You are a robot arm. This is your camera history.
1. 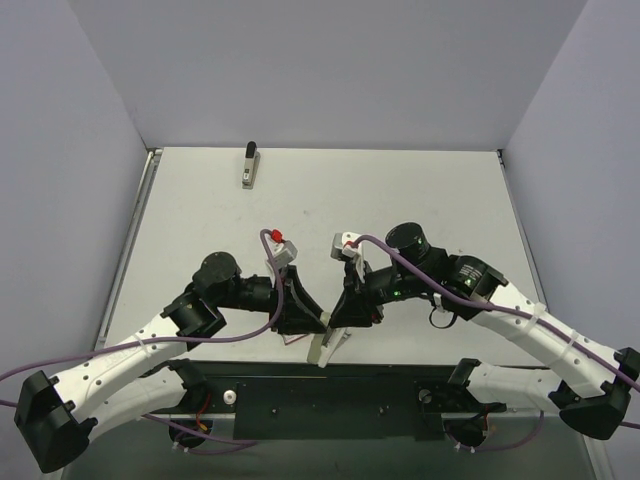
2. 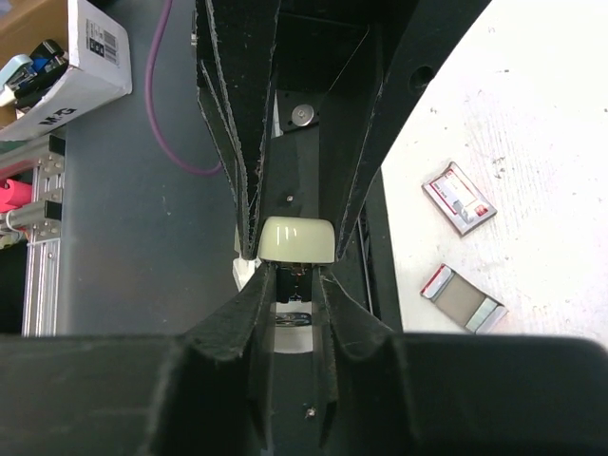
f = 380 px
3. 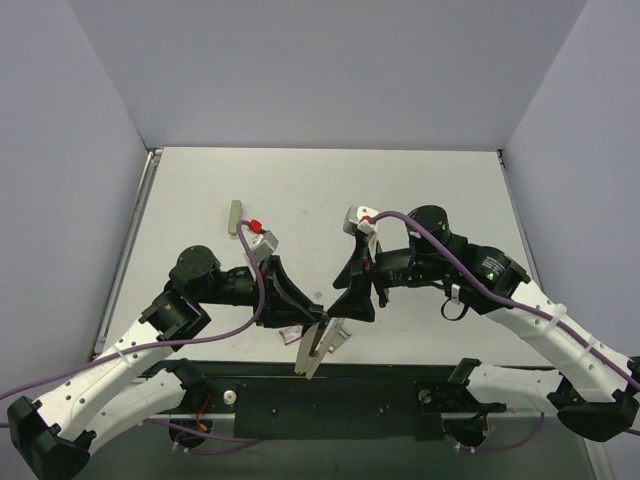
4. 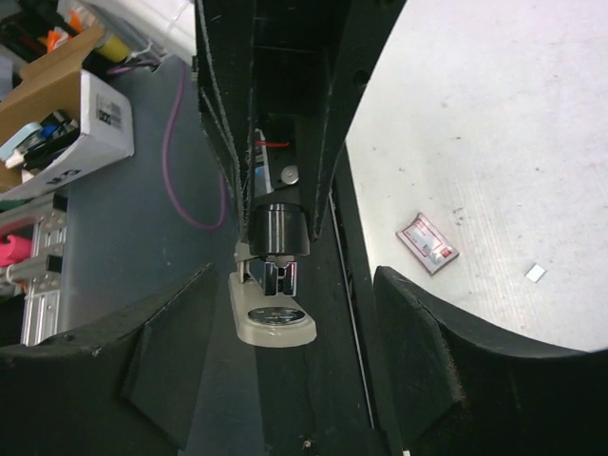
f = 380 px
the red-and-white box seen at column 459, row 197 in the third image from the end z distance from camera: 15 inches
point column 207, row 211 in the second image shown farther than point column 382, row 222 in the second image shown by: 4 inches
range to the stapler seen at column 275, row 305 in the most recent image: 7 inches
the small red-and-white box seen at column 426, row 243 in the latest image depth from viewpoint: 17 inches
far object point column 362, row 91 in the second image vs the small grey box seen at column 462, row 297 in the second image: the small grey box seen at column 462, row 297 in the second image
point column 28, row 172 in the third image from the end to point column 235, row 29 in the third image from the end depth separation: 24 inches
